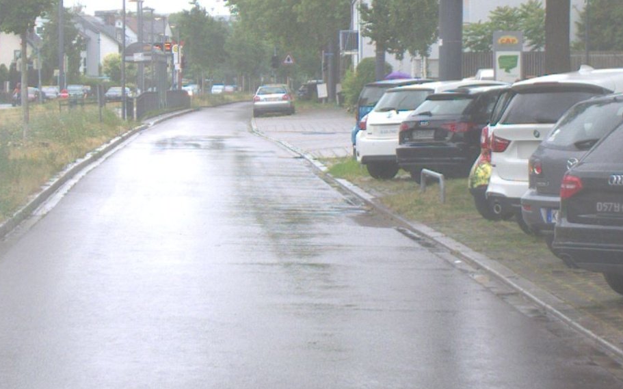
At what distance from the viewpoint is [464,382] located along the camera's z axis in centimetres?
1246

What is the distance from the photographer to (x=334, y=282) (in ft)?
59.2

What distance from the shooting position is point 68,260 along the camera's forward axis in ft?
66.2

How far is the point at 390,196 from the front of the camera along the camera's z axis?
32259 mm

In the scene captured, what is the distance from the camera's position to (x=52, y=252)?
2076 cm

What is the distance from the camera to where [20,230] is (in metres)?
22.6

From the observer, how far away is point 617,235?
15.5m

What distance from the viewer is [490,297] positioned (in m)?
17.2

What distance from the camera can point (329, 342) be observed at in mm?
14143
